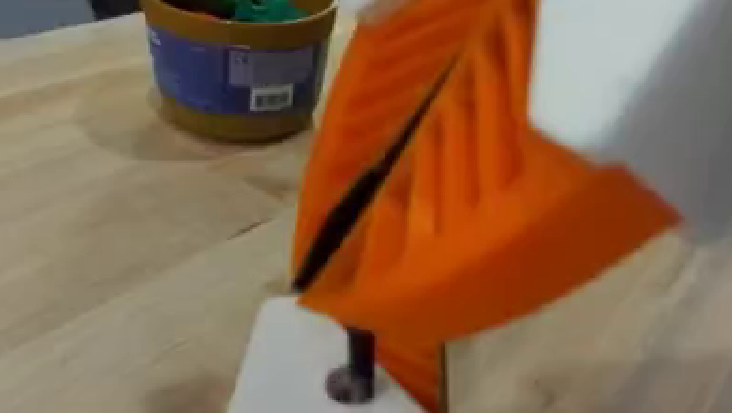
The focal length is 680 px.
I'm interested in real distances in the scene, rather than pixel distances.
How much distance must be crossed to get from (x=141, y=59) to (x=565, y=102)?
560 mm

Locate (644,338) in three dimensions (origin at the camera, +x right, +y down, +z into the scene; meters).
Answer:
(0.165, 0.078, 0.388)

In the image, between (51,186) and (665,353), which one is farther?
(51,186)

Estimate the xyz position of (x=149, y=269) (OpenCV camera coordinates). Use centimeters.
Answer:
(-12.0, 3.5, 39.9)

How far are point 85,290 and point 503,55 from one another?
320mm

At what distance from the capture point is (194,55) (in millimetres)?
466

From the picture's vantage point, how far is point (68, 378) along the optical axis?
33.5 centimetres

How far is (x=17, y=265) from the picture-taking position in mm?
391

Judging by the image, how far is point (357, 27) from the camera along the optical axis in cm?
16.1

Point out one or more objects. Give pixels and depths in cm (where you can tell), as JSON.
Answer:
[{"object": "small screw", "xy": [353, 380]}, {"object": "round tub", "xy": [235, 44], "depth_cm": 45.7}]

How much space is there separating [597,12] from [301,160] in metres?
0.42

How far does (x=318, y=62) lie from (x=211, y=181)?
0.11 meters

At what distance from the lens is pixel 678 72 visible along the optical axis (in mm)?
89

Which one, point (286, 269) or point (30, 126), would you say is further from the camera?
point (30, 126)

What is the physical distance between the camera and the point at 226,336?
1.196 feet

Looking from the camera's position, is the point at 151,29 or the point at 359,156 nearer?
the point at 359,156

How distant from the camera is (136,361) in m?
0.35

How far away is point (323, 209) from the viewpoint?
5.71 inches
